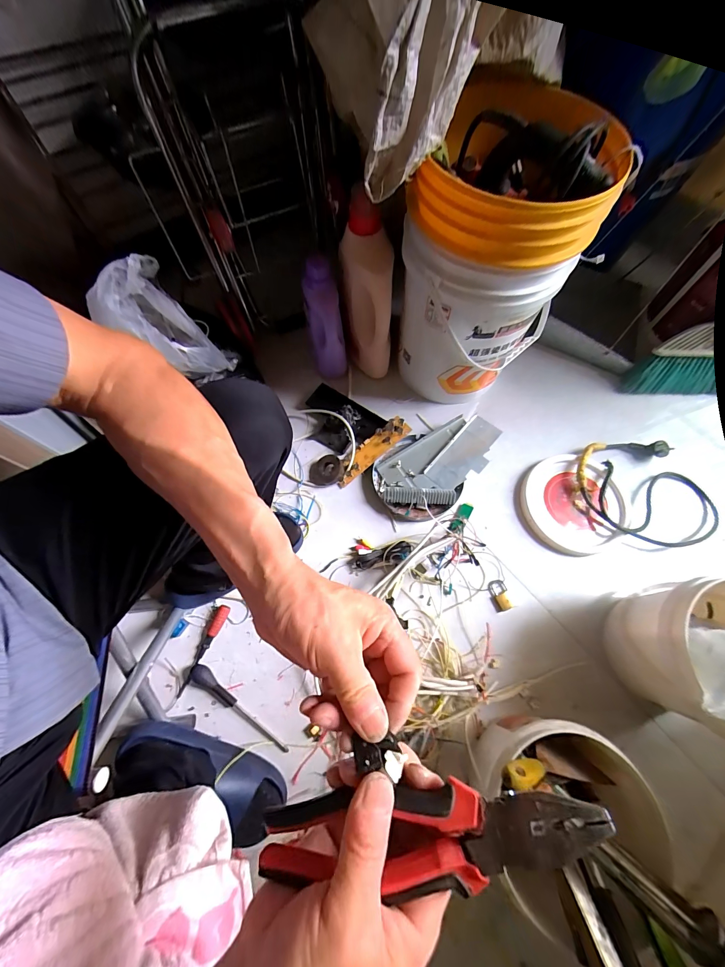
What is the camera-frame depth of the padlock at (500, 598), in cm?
69.7
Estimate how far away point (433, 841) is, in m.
0.184
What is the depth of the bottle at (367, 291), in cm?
75.9
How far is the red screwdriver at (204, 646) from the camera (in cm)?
65.2
